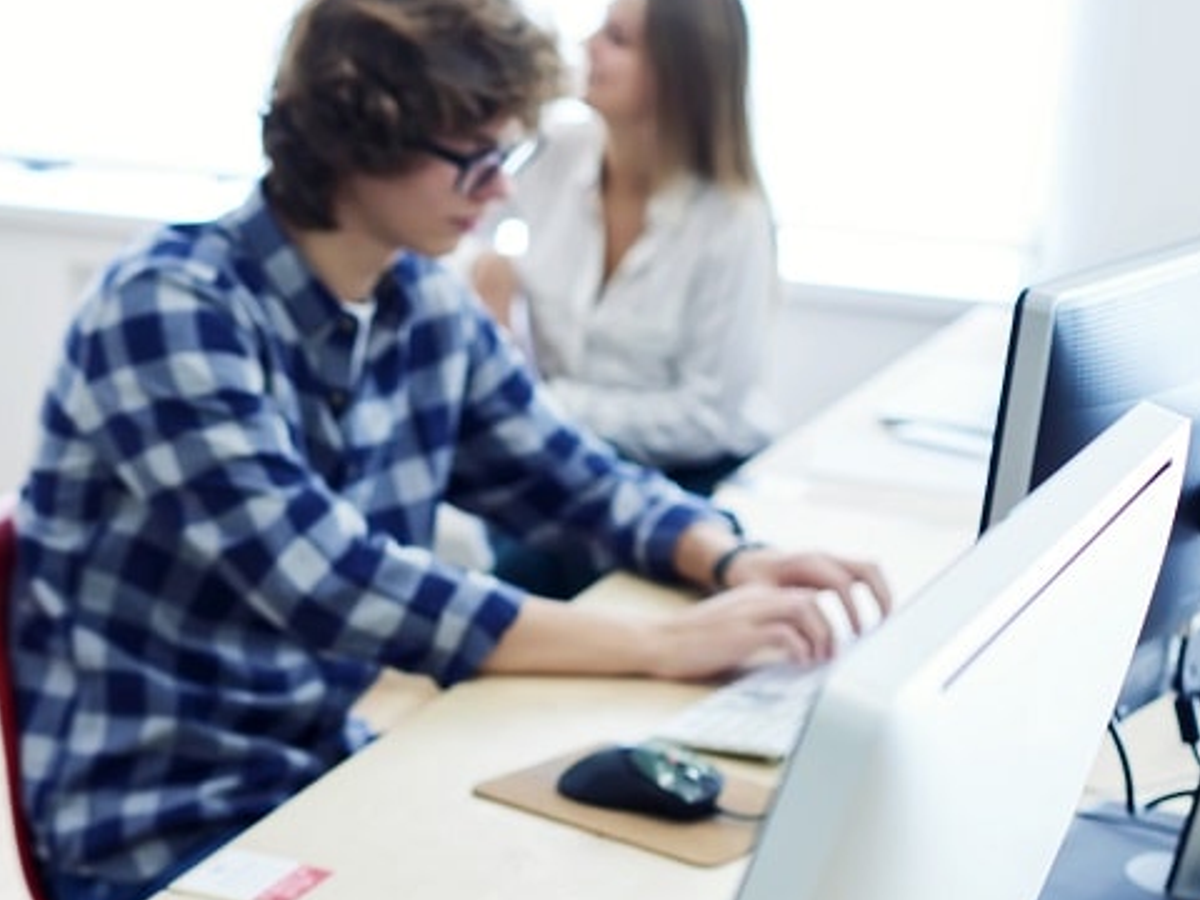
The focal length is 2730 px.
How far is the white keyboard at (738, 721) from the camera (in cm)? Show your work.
Endpoints: (648, 739), (827, 669)
Real span ~ 16.1 cm
Span in the image = sqrt((827 - 648)**2 + (739 - 669)**2) = 192 px
Depth = focal length * real span / span in the image = 2730 * 16.1 / 192 = 228.9 cm
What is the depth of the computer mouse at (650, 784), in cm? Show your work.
Endpoints: (557, 779), (722, 810)
Real span ~ 12.8 cm
Span in the image = sqrt((722 - 557)**2 + (810 - 779)**2) = 168 px
Depth = focal length * real span / span in the image = 2730 * 12.8 / 168 = 208.0 cm
